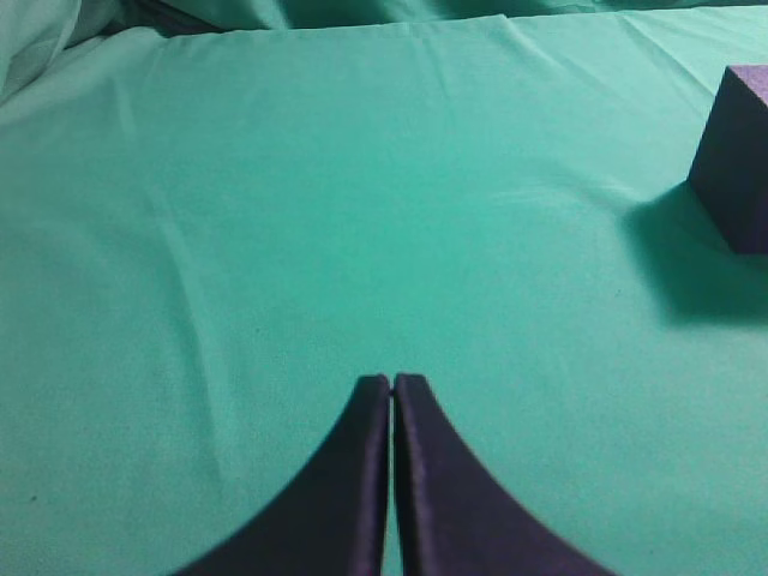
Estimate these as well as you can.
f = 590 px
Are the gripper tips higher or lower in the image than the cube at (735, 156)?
lower
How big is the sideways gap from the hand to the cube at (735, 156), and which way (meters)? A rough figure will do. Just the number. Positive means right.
0.19
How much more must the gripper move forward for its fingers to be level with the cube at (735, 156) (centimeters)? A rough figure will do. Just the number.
23
